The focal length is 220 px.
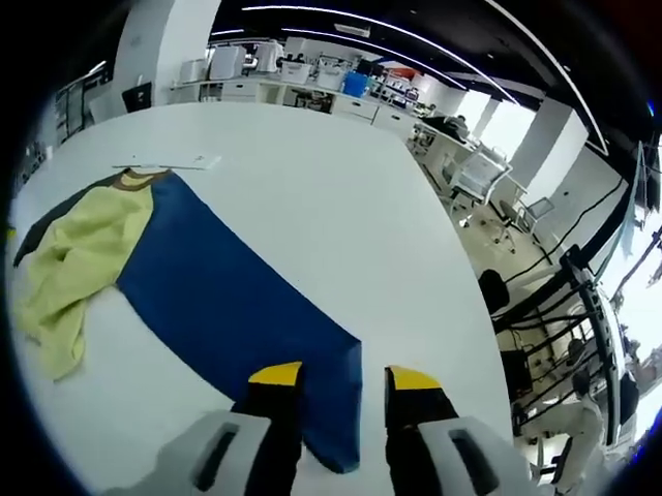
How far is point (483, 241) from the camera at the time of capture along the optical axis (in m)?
2.114

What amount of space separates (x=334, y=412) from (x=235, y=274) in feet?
0.474

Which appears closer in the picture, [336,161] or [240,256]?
[240,256]

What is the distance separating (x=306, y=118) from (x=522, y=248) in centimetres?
351.6

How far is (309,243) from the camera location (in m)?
0.238

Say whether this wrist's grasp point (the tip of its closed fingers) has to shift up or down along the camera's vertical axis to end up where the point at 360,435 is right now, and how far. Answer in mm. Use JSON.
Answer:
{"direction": "down", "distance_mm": 73}

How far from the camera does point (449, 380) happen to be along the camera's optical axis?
0.173m

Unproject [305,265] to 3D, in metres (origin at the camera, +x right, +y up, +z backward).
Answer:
(-0.036, -0.001, -0.216)

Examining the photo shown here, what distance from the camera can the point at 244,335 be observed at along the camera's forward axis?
152 mm

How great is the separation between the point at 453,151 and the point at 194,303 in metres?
2.791

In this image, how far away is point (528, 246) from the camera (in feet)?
8.778

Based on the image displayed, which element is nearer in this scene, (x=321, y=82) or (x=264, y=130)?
(x=264, y=130)

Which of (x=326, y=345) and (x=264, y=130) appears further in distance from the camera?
(x=264, y=130)

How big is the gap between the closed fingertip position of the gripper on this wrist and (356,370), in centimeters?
4.4

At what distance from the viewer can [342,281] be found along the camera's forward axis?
217mm

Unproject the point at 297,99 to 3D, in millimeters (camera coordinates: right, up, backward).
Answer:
(-839, 3122, -3193)

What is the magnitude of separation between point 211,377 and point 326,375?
3.47 inches

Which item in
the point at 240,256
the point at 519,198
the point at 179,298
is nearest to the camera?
the point at 179,298

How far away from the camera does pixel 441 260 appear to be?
0.949 ft

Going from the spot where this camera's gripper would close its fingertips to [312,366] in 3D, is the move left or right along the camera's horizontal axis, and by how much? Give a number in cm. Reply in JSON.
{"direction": "left", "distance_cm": 3.3}

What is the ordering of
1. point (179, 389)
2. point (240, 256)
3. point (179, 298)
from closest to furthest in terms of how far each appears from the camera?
point (179, 389) < point (179, 298) < point (240, 256)

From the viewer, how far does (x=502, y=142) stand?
10.044 feet

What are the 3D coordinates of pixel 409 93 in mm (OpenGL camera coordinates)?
(1522, 3877, -3632)

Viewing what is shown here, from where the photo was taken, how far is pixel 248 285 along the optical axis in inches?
7.11

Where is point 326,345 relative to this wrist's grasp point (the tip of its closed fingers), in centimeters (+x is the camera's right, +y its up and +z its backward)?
(-2.4, -1.0, -4.0)

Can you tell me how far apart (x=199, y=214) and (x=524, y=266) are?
3.259m

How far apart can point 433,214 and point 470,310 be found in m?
0.203
